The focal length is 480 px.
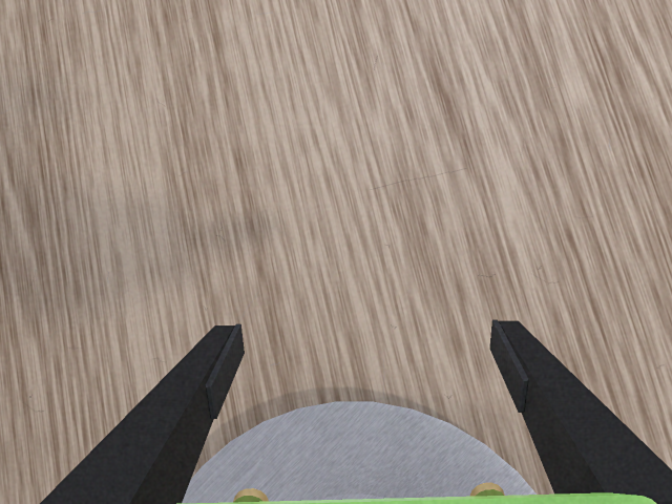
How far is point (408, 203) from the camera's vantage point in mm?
305

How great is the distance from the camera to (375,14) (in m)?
0.328

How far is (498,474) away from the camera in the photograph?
258mm

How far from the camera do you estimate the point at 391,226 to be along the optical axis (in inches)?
11.99

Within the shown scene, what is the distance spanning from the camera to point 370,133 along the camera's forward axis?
0.316 m

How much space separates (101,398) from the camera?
32.2 cm

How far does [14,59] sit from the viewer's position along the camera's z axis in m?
0.373

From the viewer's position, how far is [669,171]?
27.8 centimetres

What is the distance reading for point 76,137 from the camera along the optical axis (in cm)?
35.4

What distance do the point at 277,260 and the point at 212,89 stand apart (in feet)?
0.424

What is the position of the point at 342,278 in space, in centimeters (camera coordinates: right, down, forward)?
(0.5, 1.7, 30.5)

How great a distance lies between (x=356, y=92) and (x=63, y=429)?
287 mm

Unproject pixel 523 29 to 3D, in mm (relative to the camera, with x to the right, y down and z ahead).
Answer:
(123, -146, 308)

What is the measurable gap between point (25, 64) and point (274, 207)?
218 mm

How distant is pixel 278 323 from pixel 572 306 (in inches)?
7.08

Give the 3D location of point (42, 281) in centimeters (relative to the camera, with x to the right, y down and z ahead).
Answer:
(-19.5, 2.0, 34.2)
